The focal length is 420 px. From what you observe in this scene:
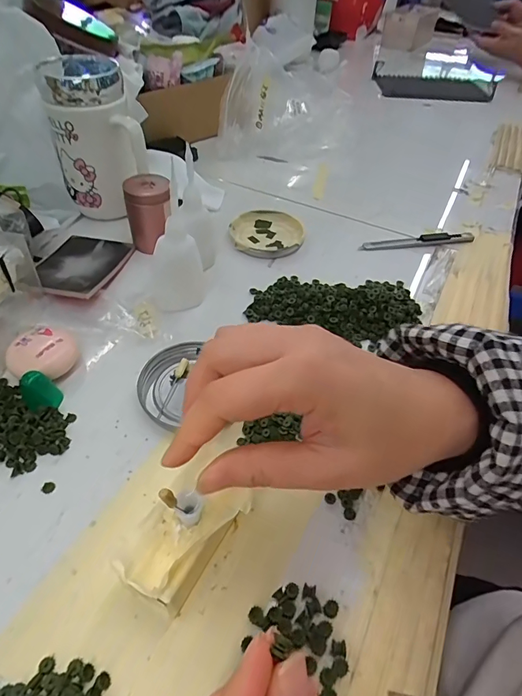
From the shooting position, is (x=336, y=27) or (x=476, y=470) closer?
(x=476, y=470)

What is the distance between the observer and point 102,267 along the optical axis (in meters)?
0.393

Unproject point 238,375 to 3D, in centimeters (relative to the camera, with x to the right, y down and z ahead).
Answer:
(-1.0, 1.2, 18.2)

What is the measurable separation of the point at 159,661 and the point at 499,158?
32.04 inches

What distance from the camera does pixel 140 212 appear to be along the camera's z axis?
1.316ft

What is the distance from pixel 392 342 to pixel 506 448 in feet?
0.272

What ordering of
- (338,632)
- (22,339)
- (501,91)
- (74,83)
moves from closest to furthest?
(338,632) → (22,339) → (74,83) → (501,91)

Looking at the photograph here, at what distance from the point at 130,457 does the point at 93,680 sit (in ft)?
0.382

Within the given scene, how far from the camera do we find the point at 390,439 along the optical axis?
0.174 meters

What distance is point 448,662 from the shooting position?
316 mm

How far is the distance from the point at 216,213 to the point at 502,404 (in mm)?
388

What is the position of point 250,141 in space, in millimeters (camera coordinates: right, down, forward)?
(-15, -289, 591)

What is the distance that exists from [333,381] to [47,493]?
0.649 ft

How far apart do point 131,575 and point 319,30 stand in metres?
1.314

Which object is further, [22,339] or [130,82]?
[130,82]

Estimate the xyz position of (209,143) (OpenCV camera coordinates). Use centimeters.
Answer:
(-7.0, -27.7, 57.3)

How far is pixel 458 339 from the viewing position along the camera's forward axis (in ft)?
0.678

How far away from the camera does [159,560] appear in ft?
0.681

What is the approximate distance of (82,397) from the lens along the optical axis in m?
0.308

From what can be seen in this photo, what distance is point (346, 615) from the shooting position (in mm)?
224

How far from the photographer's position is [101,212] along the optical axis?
0.453m

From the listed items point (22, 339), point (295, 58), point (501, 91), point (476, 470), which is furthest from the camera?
point (295, 58)
